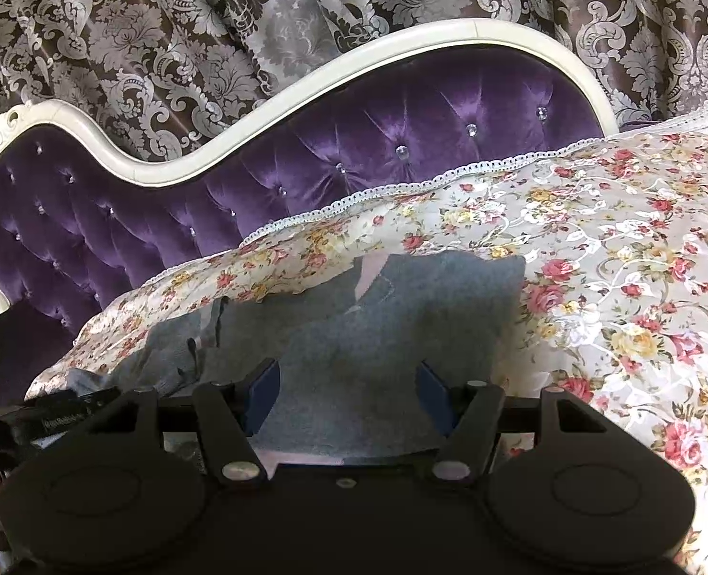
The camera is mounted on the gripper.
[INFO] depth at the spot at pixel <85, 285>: 58 centimetres.
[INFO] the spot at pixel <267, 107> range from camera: 45 centimetres.
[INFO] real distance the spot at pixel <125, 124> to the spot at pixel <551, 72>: 68 centimetres.
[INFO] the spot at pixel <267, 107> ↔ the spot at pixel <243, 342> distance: 34 centimetres.
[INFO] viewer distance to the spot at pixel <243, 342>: 30 centimetres.
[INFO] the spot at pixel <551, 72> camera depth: 34 centimetres.
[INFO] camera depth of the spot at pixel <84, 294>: 59 centimetres.
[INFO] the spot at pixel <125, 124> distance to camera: 49 centimetres.
